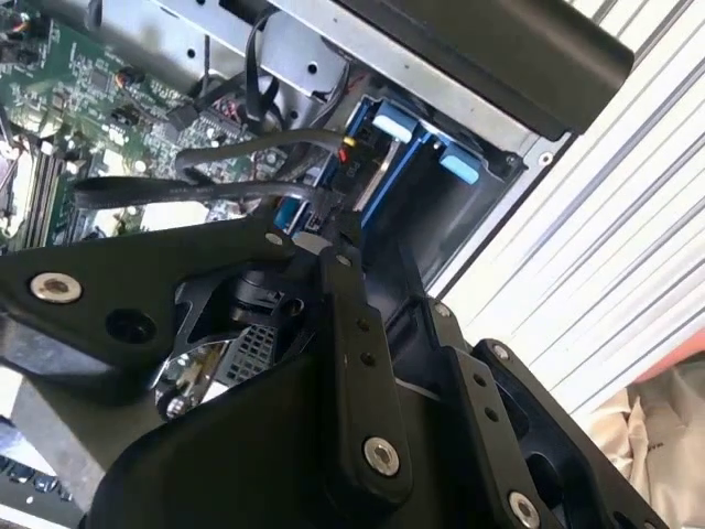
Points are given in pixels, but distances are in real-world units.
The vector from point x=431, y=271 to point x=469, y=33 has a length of 10.8 cm.
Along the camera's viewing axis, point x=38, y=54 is 30.2 cm out.
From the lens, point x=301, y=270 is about 11.6 cm away.
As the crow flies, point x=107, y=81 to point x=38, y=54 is 4.9 cm.
